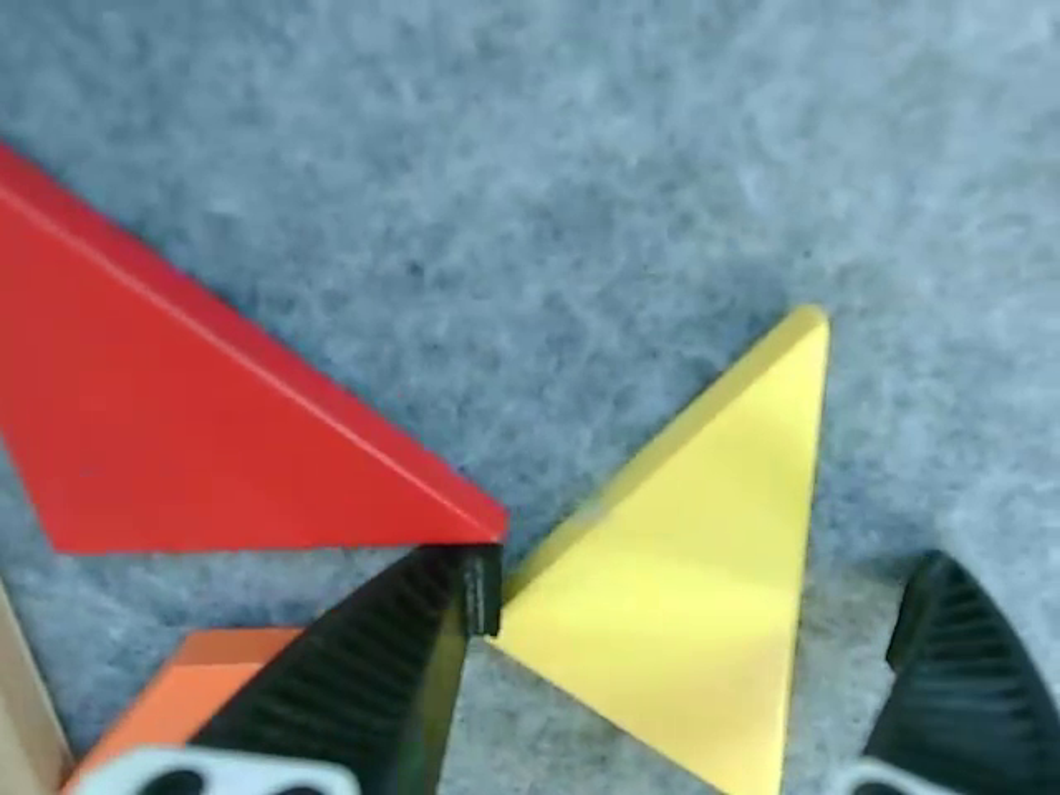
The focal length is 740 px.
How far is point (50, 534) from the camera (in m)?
0.111
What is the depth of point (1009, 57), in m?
0.087
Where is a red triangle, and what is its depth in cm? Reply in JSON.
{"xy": [163, 429], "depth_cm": 10.2}
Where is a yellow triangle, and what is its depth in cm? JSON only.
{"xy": [653, 608], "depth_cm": 11.5}
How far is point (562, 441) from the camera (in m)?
0.110
